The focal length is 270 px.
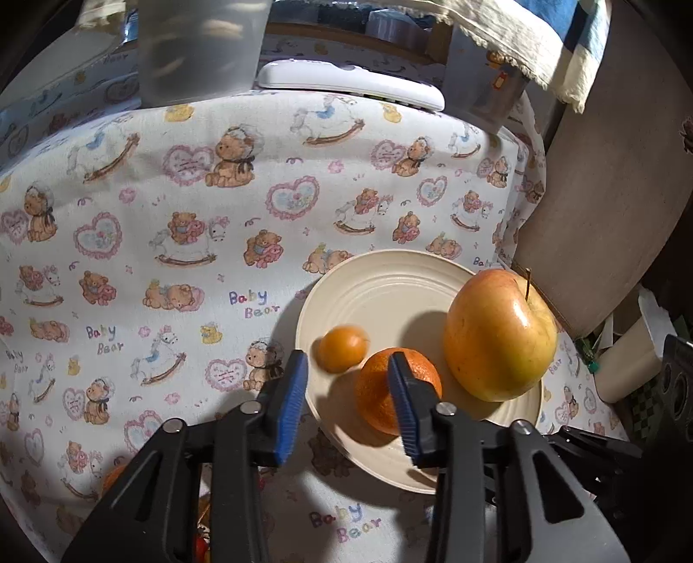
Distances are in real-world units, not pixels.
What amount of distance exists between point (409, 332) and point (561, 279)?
260 millimetres

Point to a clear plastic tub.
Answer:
(199,48)

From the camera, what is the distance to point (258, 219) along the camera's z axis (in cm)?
16.4

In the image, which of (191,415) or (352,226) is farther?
(352,226)

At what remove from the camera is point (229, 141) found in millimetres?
118

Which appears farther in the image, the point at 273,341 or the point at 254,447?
the point at 273,341

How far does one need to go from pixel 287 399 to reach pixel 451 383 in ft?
0.46

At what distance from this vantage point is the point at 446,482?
0.05 metres

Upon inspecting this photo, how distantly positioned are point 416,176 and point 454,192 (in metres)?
0.06

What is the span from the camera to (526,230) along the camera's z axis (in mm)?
305

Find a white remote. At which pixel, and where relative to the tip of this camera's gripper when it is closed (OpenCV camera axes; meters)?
(351, 82), offset (0.005, -0.170, 0.006)

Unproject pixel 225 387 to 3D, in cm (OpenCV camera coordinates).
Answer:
(-7.7, 6.3, 15.1)

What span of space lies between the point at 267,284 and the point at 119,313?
0.13 m

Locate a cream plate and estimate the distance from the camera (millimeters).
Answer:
(390, 286), 223 millimeters

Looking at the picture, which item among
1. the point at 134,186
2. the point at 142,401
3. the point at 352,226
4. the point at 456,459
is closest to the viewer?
the point at 456,459

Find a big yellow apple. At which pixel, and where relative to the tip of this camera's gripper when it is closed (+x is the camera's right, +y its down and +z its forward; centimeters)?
[498,338], offset (8.7, -0.7, 0.0)

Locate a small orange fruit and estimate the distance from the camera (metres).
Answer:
[341, 349], 0.157 metres

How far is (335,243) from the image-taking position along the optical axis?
218mm

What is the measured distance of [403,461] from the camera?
0.13 meters

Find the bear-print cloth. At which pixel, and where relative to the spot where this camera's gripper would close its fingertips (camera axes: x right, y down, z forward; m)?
(173,260), offset (-0.114, -0.054, 0.020)

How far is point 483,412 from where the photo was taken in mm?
164

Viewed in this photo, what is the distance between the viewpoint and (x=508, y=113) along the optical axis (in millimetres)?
192

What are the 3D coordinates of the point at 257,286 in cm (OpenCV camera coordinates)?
(-6.9, -0.3, 20.2)
